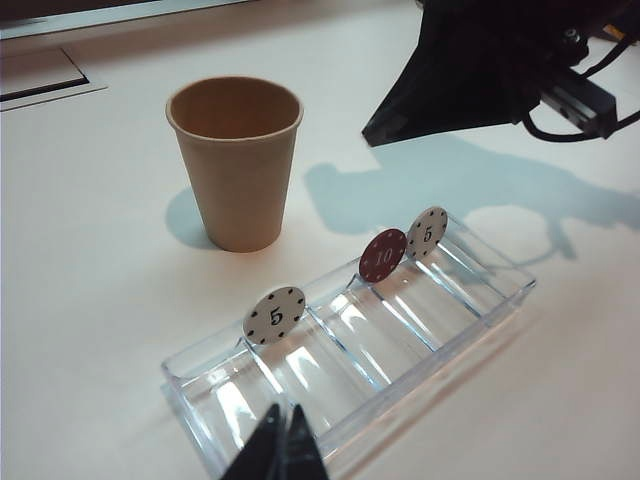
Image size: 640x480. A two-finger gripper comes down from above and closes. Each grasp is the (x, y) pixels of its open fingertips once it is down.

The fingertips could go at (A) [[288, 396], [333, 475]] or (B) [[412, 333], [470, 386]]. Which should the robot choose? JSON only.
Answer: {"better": "B", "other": "slips"}

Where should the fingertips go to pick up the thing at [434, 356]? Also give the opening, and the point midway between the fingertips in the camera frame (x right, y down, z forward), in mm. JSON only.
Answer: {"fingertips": [[423, 341], [458, 378]], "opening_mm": 27, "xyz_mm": [62, 65, 251]}

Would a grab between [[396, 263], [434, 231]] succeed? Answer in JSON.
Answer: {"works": false, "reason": "finger_hits_object"}

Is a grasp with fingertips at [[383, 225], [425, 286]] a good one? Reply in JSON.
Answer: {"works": true}

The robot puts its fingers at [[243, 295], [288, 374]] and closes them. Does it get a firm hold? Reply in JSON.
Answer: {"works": true}

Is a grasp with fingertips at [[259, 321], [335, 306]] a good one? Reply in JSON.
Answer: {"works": false, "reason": "finger_hits_object"}

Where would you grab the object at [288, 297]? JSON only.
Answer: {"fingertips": [[210, 363], [328, 298]]}

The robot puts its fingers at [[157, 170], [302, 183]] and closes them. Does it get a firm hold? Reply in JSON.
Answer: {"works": true}

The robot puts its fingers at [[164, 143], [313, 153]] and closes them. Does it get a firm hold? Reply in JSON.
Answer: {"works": true}

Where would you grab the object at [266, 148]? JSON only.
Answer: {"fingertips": [[161, 144], [314, 144]]}

